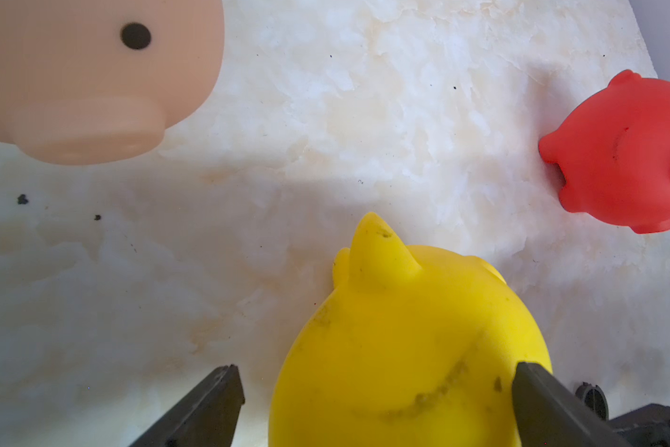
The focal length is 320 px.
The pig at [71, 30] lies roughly 4.7 inches from the fingertips.
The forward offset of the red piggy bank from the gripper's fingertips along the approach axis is 6.5 inches.
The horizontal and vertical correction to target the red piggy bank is 7.7 inches right and 0.6 inches up.
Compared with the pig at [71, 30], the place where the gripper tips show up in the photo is lower.
